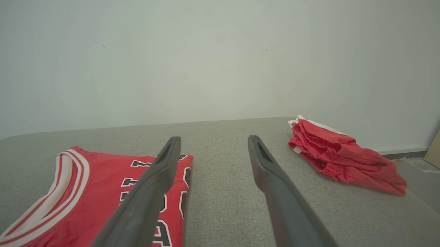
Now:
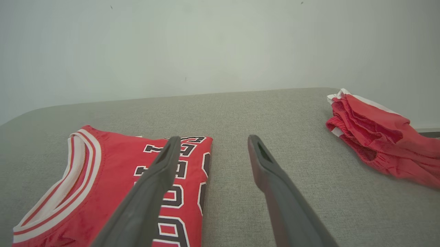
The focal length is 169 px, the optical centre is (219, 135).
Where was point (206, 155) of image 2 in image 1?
[187, 169]
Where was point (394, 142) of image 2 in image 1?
[337, 152]
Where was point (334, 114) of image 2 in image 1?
[294, 135]
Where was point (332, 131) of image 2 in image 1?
[294, 150]
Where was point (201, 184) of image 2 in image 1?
[182, 192]
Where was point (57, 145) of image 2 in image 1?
[39, 167]
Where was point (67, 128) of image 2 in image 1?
[50, 152]
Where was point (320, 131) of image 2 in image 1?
[284, 149]
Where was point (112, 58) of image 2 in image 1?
[100, 90]
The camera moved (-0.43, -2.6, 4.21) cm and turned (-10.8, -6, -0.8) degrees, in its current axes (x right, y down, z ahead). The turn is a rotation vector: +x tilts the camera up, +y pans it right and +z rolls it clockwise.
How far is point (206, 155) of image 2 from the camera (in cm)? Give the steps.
In image 1: (187, 169)
Lens distortion: small
Corrected for the turn = (187, 169) rotated by (10.8, 6, 0.8) degrees = (205, 136)
Parallax in y = 136 - 155 = -19 px
Pixels from centre = 136 - 135 = 1 px
Depth = (focal length × move down - pixels from centre × move ahead) / parallax = (169 × (-2.6) - 1 × 4.21) / (-19) = (-439.4 - 4.21) / (-19) = -443.61 / (-19) = 23.3 cm
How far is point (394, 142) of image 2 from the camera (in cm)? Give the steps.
In image 1: (337, 152)
Lens distortion: too large to triangulate
Depth by eye ≈ 19.7 cm
